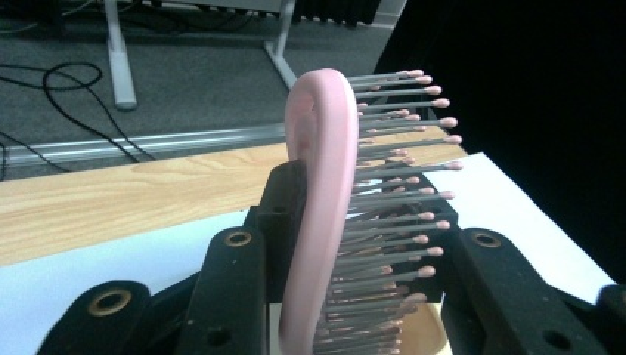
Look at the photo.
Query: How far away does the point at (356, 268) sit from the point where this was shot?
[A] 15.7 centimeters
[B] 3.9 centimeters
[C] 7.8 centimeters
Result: [C]
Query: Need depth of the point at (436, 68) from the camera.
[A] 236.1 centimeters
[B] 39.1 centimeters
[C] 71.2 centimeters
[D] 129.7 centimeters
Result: [D]
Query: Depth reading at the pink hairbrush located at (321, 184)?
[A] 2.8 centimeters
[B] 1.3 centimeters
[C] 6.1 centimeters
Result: [C]
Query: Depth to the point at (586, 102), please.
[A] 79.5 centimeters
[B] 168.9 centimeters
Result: [A]
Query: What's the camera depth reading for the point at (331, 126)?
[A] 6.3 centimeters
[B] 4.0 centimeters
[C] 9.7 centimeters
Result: [A]
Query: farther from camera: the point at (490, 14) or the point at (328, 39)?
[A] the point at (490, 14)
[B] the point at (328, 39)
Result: [B]
